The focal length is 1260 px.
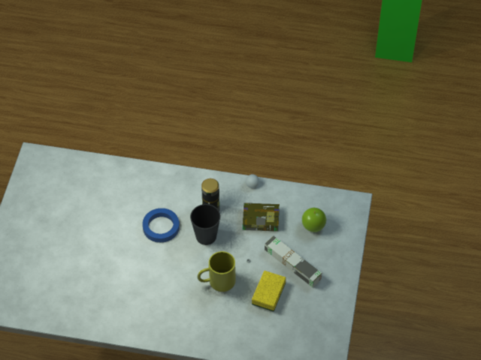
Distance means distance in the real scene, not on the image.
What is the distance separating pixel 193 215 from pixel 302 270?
36.2 cm

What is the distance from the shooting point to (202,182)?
12.290ft

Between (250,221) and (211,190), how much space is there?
0.530 ft

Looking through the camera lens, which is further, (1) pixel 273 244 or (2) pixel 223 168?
(2) pixel 223 168

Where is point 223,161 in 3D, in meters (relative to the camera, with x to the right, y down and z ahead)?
(-0.065, -0.071, 4.859)

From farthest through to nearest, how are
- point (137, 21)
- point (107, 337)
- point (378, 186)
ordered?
point (137, 21) → point (378, 186) → point (107, 337)

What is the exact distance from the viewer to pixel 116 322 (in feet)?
11.872

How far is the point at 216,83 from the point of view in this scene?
16.698 ft

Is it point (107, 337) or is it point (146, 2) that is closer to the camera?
point (107, 337)

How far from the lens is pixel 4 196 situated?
387.8 centimetres

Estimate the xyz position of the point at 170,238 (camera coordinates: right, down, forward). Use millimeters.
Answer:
(-211, 177, 3776)

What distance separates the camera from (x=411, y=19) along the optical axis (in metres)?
4.949

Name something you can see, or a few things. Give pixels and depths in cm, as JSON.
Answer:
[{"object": "box", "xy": [261, 217], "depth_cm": 379.4}, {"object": "ball", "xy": [252, 181], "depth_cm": 386.2}]

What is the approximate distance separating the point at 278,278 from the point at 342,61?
1707 millimetres

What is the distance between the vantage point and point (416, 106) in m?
5.015

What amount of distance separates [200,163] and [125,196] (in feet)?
3.291

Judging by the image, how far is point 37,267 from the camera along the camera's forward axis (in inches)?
146.78

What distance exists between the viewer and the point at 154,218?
382.7cm
